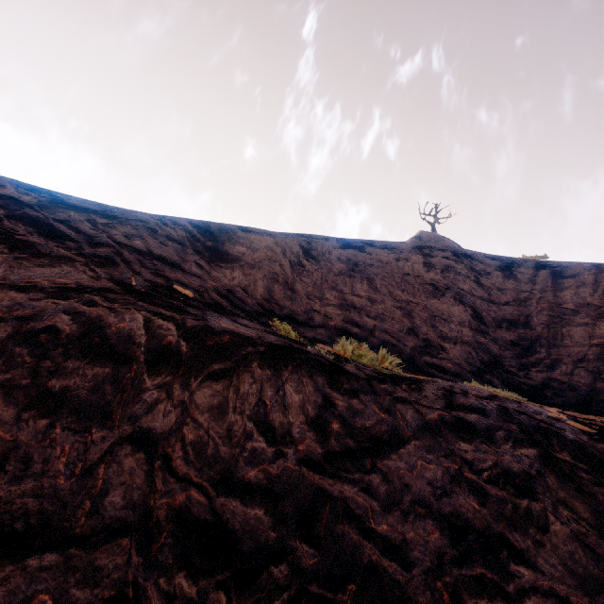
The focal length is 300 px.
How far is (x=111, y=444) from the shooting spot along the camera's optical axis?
2.47 metres

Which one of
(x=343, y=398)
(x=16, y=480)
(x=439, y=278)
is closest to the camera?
(x=16, y=480)

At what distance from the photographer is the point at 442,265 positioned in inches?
416

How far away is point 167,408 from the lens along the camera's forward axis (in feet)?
9.29

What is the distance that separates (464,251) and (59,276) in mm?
12672

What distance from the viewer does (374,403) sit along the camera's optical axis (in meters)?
4.02

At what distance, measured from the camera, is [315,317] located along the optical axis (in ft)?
24.4

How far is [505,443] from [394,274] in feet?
21.5

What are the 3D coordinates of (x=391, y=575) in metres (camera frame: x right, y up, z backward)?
(0.70, -2.14, -2.37)

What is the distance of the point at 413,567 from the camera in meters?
2.46

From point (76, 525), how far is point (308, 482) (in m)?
1.77

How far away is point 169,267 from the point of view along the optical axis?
18.3 feet

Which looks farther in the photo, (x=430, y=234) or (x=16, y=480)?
(x=430, y=234)

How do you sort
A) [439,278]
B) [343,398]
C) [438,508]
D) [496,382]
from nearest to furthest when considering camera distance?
[438,508], [343,398], [496,382], [439,278]

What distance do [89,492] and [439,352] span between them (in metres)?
7.52

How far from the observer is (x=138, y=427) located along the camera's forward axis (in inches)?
104

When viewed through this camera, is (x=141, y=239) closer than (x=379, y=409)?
No

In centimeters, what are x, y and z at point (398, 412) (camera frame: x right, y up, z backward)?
(128, -147, -400)

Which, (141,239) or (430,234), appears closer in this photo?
(141,239)

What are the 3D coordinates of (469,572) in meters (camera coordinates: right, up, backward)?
(1.40, -2.26, -2.53)

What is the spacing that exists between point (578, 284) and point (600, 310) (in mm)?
1406

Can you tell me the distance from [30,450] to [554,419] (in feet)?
21.4

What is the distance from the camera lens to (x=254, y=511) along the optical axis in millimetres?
2486
